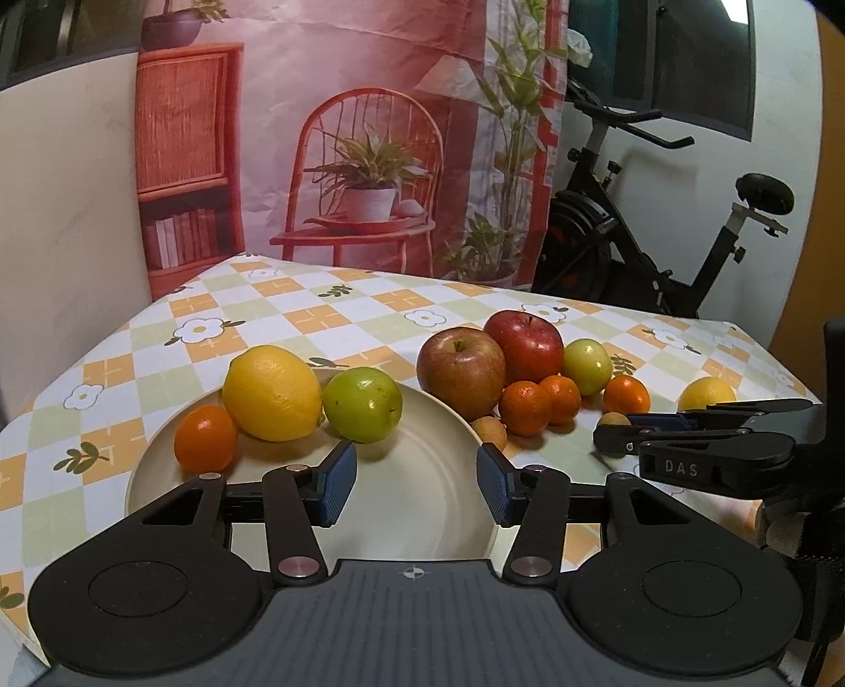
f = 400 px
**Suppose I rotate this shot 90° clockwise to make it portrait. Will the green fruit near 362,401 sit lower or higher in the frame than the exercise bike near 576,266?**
higher

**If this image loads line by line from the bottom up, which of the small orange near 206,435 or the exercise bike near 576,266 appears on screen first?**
the small orange

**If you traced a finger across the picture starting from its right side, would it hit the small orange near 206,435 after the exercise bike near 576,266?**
yes

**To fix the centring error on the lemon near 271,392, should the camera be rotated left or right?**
left

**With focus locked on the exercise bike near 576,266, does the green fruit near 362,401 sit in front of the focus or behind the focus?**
in front of the focus

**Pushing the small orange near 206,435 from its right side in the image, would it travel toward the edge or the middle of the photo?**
the edge

